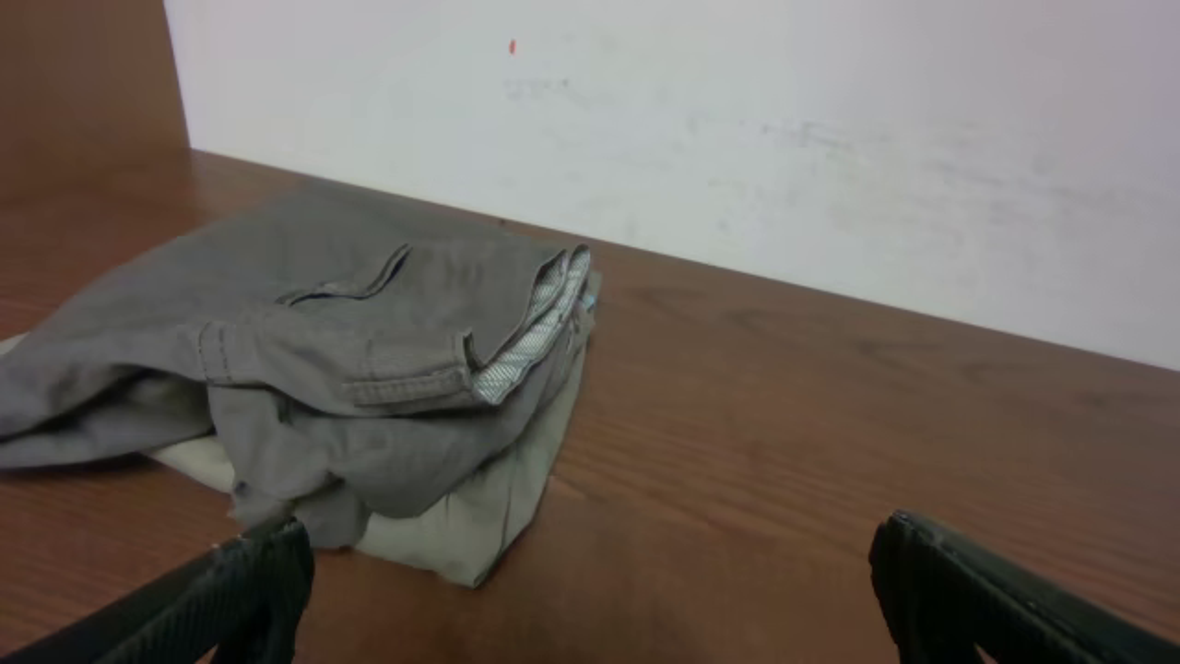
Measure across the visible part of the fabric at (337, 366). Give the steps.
Actual span ~ 23.3 cm
Opposite edges: (71, 300), (532, 416)
Span in pixels = sqrt((532 - 71)**2 + (416 - 300)**2) = 475 px
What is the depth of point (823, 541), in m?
0.326
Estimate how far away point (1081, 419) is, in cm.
47.9
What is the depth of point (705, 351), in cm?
47.4
